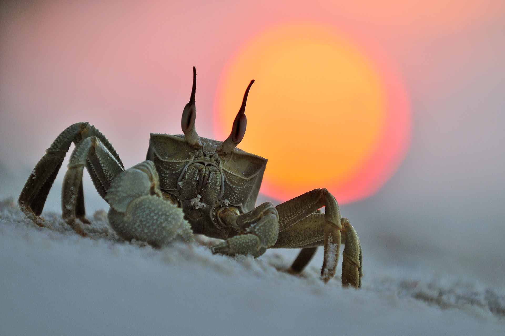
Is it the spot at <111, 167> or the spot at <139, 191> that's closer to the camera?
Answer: spot at <139, 191>
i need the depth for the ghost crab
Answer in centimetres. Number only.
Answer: 18.7
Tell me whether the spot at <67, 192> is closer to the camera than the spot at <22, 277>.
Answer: no
